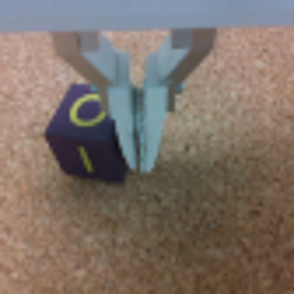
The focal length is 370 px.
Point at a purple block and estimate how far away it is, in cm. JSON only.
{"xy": [82, 138], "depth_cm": 15.8}
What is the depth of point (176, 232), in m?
0.171
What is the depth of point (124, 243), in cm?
17.0
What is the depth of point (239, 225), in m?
0.171
